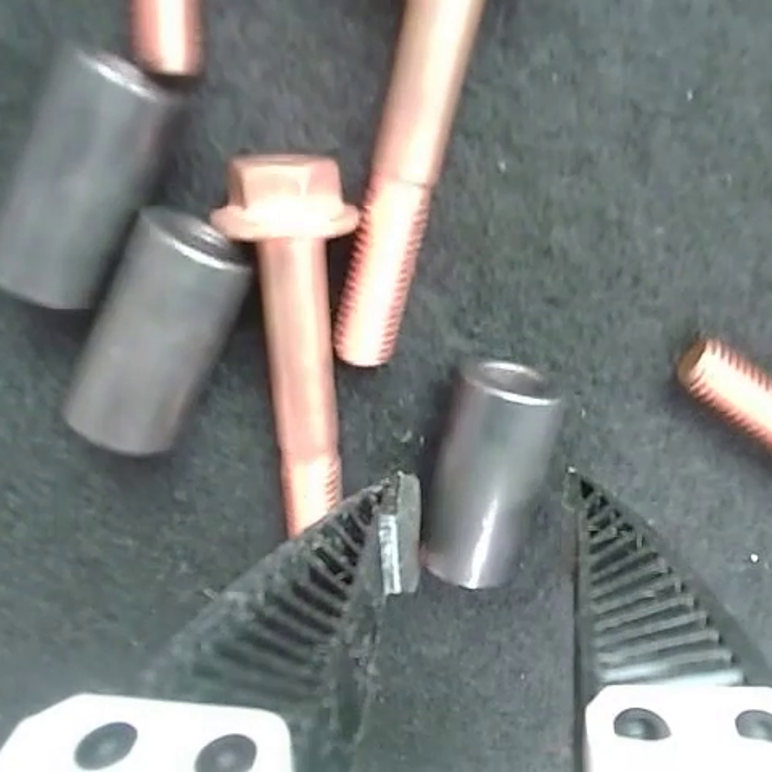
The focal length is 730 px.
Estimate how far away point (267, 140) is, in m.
0.12
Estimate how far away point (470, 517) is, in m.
0.12
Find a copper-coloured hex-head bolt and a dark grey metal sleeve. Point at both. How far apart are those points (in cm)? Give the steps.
Copper-coloured hex-head bolt: pixel (299, 344), depth ≈ 11.8 cm
Dark grey metal sleeve: pixel (491, 470), depth ≈ 12.3 cm
Offset across the image ≈ 3.8 cm
Depth offset = 12.3 - 11.8 = 0.5 cm
Total distance = √(offset across the image² + depth offset²) = √(3.8² + 0.5²) = 3.8 cm
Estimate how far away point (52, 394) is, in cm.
13.4
